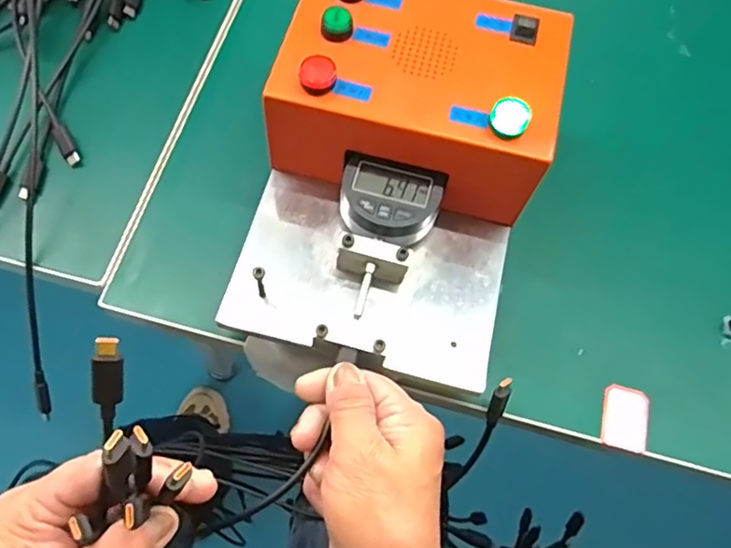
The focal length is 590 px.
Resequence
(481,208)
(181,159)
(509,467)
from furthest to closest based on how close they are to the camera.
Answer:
(509,467), (181,159), (481,208)

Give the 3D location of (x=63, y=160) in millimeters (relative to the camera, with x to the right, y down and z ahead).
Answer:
(-196, -74, 374)

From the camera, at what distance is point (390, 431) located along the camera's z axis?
26.7 cm

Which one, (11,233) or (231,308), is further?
(11,233)

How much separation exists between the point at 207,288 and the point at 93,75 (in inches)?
7.19

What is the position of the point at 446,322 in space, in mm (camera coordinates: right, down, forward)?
(45, 27, 329)

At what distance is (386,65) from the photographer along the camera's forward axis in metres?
0.32

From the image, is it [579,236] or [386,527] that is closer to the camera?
[386,527]

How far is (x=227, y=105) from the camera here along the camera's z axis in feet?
1.36

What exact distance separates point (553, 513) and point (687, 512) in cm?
32.3

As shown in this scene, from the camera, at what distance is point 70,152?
14.73 inches

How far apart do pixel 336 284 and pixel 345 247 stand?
0.084 ft

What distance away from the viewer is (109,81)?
408mm

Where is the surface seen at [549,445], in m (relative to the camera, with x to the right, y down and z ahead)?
(0.477, 0.449, 1.548)

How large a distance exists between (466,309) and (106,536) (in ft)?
0.69

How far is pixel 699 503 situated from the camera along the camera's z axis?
48.97 inches

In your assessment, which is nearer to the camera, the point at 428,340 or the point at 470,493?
the point at 428,340

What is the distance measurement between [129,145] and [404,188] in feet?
0.63

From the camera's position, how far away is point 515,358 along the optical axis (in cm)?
35.0

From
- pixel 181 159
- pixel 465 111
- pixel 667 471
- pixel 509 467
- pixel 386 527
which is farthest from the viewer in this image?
pixel 509 467

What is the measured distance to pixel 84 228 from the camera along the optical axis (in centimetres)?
36.1

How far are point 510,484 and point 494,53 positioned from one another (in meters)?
1.45

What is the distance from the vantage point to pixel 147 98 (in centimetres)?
40.4
